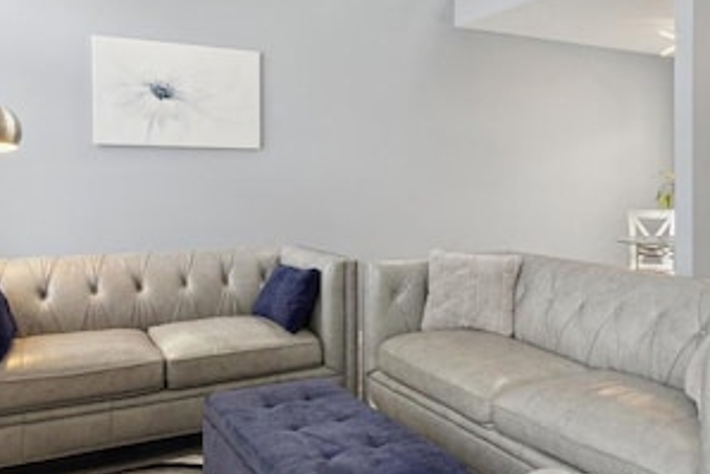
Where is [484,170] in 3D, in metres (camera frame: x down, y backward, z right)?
(-0.55, -5.92, 1.07)

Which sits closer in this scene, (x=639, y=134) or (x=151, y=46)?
(x=151, y=46)

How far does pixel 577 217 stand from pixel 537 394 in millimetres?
4109

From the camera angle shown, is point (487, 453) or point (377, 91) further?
point (377, 91)

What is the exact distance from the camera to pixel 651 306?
2780mm

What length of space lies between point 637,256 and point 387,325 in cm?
360

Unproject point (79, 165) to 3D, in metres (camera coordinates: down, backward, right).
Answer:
(-0.44, -4.66, -1.60)

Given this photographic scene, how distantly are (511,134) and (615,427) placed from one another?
4112 millimetres

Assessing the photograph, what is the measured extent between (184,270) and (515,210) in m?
2.97

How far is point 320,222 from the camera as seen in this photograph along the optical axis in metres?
5.35

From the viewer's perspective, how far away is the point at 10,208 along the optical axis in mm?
4537

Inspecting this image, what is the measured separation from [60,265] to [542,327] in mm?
2430

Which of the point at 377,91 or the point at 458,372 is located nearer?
the point at 458,372

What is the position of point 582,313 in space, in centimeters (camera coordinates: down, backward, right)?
(33, -309, 98)

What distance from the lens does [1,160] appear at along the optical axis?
449 centimetres

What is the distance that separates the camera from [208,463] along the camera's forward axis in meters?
2.75

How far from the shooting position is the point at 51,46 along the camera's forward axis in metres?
4.56

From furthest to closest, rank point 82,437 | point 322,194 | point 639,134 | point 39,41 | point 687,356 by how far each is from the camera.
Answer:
1. point 639,134
2. point 322,194
3. point 39,41
4. point 82,437
5. point 687,356

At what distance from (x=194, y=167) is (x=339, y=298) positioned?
5.44 feet

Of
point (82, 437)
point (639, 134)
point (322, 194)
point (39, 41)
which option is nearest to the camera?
point (82, 437)

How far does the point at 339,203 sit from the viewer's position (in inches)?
212

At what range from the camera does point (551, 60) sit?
6.12 meters

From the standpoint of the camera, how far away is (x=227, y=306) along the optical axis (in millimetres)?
4232
